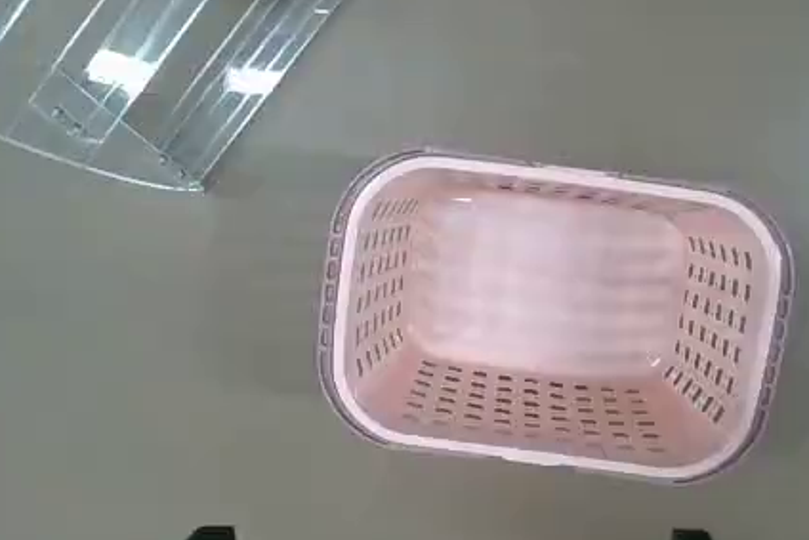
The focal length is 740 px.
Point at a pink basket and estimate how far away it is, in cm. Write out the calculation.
Position in the image: (552, 453)
Opposite edges: (323, 288), (783, 345)
Size in pixels = √((783 − 323)² + (345 − 288)²) = 464 px
Real size ≈ 30.2 cm
Distance from the camera = focal length × real size / size in pixels = 740 × 30.2 / 464 = 48.2 cm
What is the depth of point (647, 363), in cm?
65.7
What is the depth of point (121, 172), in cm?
63.9
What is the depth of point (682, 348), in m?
0.623
